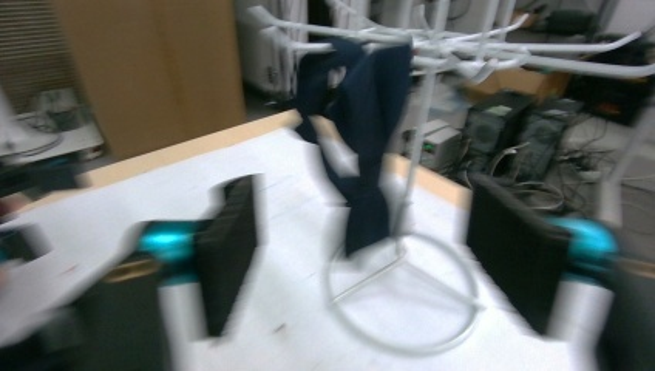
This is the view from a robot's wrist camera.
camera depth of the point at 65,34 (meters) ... 1.40
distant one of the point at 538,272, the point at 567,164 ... point at 567,164
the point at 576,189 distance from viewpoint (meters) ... 1.60
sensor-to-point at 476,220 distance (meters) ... 0.09
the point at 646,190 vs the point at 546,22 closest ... point at 646,190
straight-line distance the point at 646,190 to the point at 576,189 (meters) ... 0.35
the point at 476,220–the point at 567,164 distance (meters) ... 2.05
